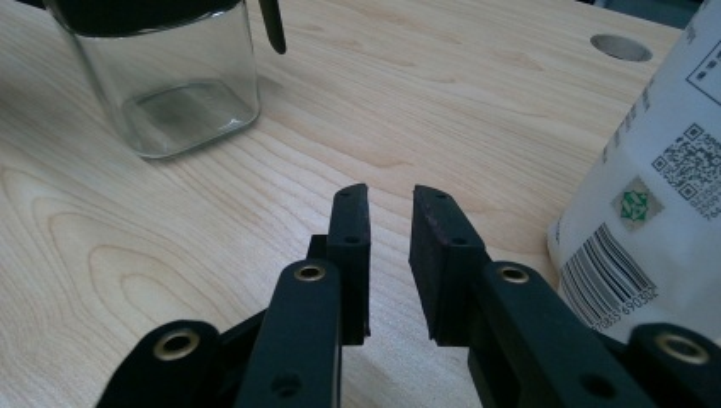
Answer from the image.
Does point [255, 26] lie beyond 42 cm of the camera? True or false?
false
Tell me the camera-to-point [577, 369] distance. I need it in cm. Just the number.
4.9
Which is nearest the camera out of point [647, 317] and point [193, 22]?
point [647, 317]
